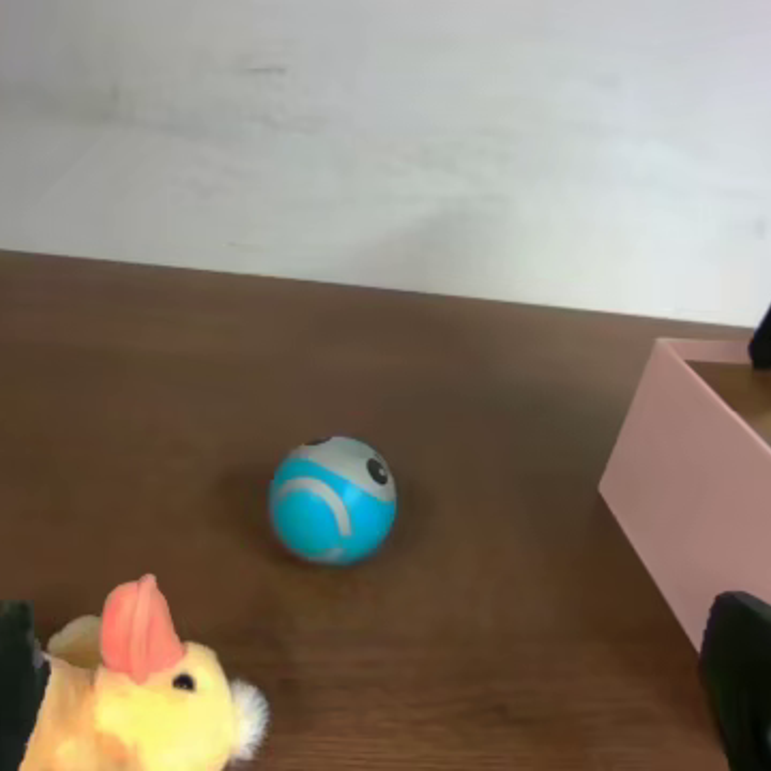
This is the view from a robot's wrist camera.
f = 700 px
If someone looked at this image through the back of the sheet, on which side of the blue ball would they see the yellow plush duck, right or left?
right
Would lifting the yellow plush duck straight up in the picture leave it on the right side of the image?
no
